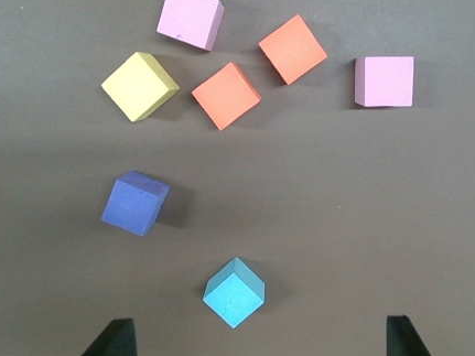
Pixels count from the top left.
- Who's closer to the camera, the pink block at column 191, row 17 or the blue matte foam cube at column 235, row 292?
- The pink block.
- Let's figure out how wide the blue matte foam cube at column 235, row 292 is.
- 75mm.
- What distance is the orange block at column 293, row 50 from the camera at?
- 516mm.
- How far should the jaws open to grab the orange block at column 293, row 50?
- 60mm.
